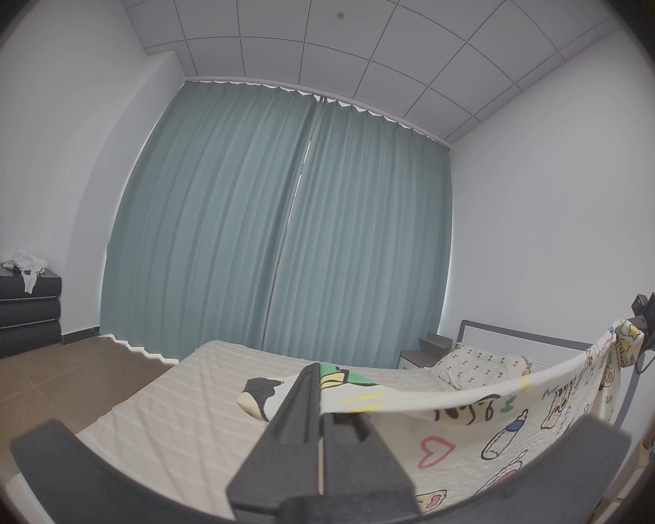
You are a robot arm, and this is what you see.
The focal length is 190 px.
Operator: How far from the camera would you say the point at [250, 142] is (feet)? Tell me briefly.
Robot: Around 4.9 ft.
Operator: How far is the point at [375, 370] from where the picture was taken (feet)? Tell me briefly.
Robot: 4.2 ft or so.
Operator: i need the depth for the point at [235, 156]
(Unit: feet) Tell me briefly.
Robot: The point at [235, 156] sits about 4.8 ft away.
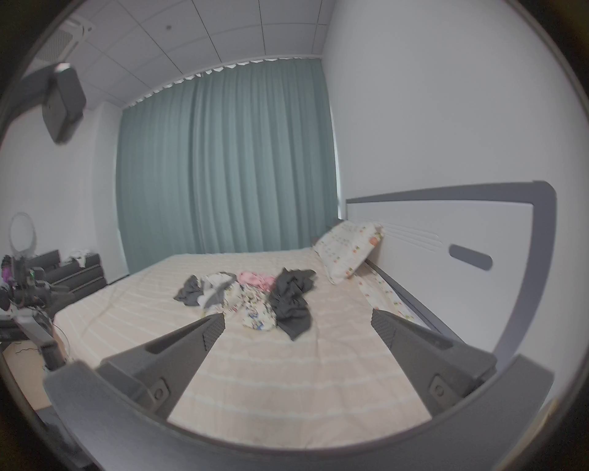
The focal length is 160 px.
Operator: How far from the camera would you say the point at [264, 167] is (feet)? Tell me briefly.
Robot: Around 5.5 ft.
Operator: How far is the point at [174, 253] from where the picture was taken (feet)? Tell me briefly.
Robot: 5.9 ft or so.
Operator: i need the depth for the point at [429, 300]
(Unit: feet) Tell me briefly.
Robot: The point at [429, 300] sits about 1.5 ft away.
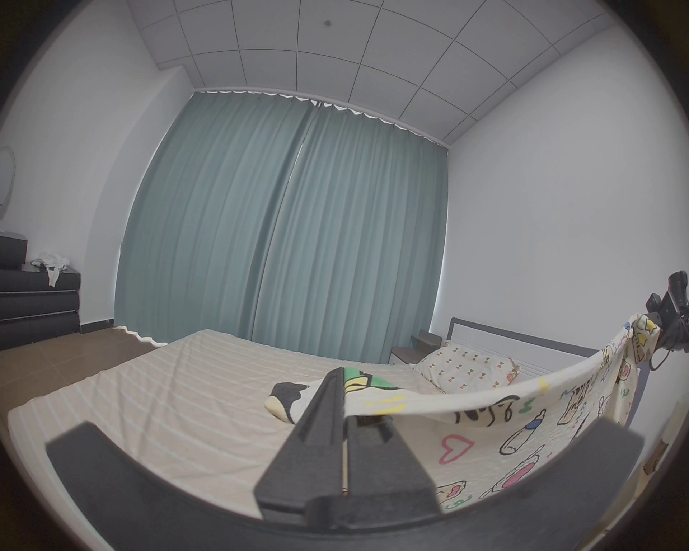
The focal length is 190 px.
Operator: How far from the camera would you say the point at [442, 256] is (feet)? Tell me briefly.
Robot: Around 5.9 ft.
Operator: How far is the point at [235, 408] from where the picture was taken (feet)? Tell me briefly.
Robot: 1.8 ft or so.
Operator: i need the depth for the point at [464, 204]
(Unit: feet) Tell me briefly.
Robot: The point at [464, 204] sits about 5.2 ft away.
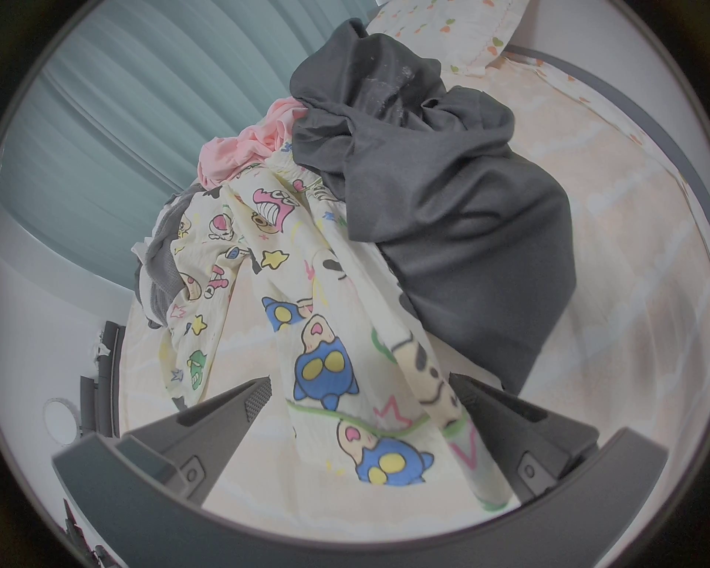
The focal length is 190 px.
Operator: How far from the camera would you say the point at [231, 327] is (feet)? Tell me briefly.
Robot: Around 0.6 ft.
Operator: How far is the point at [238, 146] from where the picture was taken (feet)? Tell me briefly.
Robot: 0.7 ft or so.
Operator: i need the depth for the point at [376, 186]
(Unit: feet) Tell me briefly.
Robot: The point at [376, 186] sits about 0.3 ft away.
